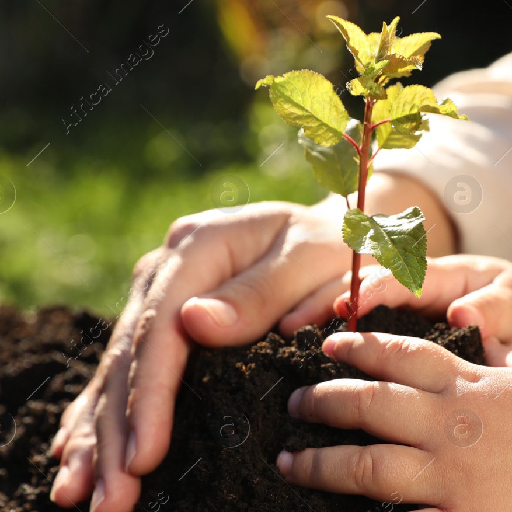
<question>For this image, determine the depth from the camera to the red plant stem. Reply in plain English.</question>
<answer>31.3cm, roughly.</answer>
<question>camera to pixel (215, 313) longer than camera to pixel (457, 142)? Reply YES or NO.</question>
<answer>NO</answer>
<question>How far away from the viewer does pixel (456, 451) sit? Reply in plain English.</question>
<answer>It's 30.5cm away.</answer>
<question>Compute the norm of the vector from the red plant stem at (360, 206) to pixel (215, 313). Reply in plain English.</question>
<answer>My estimate is 6.9cm.</answer>
